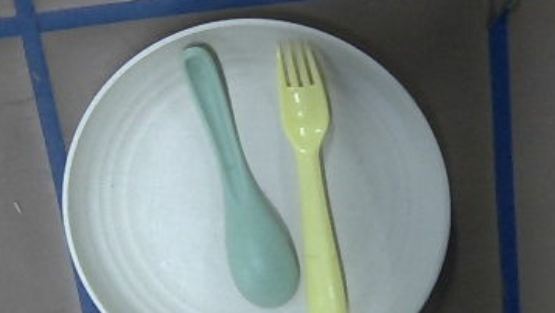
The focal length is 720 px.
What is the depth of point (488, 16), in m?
0.373
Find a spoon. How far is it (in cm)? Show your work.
Pixel: (263, 263)
Edge pixels: (201, 44), (275, 306)
Size in the image = sqrt((275 - 201)^2 + (306 - 44)^2) = 272 px
Real size: about 15.0 cm
Distance = focal length * real size / size in the image = 720 * 15.0 / 272 = 39.7 cm
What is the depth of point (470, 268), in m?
0.410
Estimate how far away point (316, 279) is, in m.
0.392
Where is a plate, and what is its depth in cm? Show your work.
Pixel: (142, 198)
Edge pixels: (64, 204), (448, 204)
Size in the image = 448 - 64 = 384 px
Real size: about 20.5 cm
Distance = focal length * real size / size in the image = 720 * 20.5 / 384 = 38.4 cm
